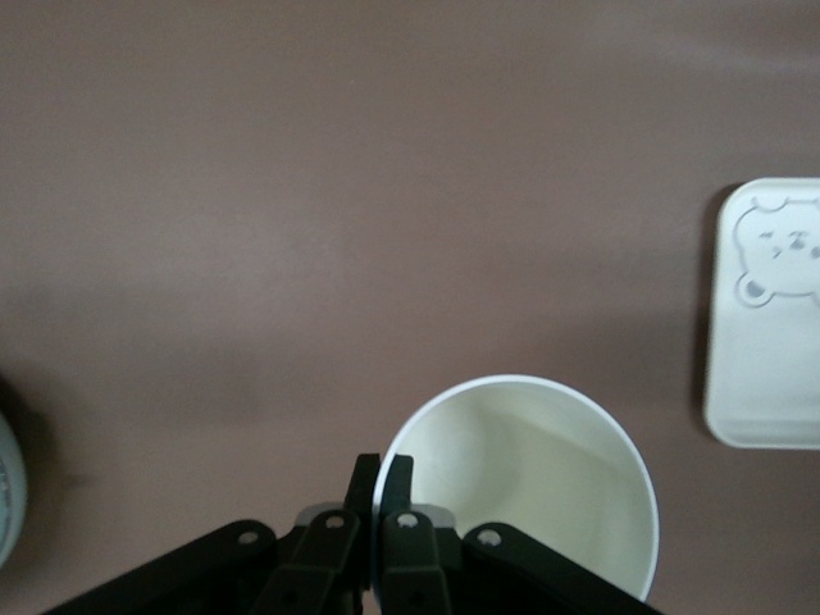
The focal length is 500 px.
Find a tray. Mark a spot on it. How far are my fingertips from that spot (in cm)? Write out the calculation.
Where the fingertips would meet: at (382, 500), depth ≈ 16.4 cm
Tray: at (769, 320), depth ≈ 40.9 cm
Forward = object depth - fingertip depth = 40.9 - 16.4 = 24.5 cm
Right of the fingertips ≈ 30.6 cm
Down from the fingertips ≈ -5.6 cm
Total distance = sqrt(forward^2 + right^2 + down^2) = sqrt(24.5^2 + 30.6^2 + (-5.6)^2) = 39.6 cm
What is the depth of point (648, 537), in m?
0.14
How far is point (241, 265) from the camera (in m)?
0.43
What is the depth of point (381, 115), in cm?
41.0
